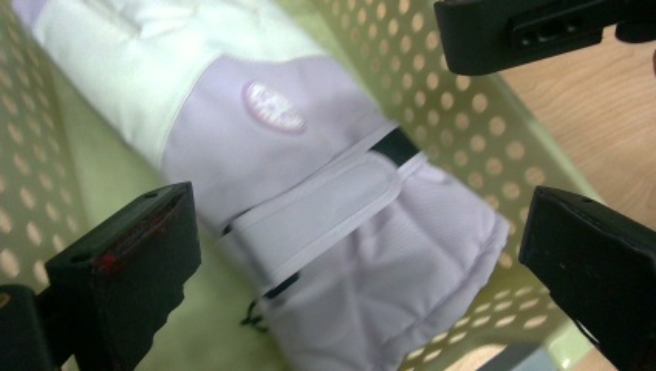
(1) What is the distance between the camera and point (314,129)? Roughly is fine.
Solution: 15 centimetres
(2) How far off is point (342,136) from whoever took this picture? Roughly is fine.
Solution: 15 centimetres
(3) How far would I have to move to get from point (378,249) to point (99,207) in a straight line? Roughly is fine.
Solution: 14 centimetres
(4) checking depth order, point (218,42) or point (364,57) nearer the camera?
Solution: Point (218,42)
